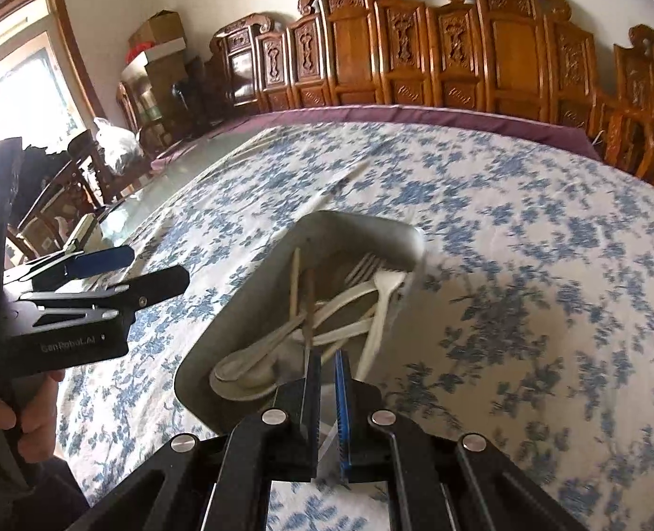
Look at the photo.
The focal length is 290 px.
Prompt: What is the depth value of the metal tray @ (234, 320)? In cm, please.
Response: Roughly 22.1 cm.

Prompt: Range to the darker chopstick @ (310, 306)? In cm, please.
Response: About 23.7 cm.

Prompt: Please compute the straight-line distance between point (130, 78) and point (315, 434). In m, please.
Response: I'd say 2.197 m.

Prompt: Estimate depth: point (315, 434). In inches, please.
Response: Estimated at 2.8 in.

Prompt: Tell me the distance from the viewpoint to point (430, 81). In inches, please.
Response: That's 38.4 in.

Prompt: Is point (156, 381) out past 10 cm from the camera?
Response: yes

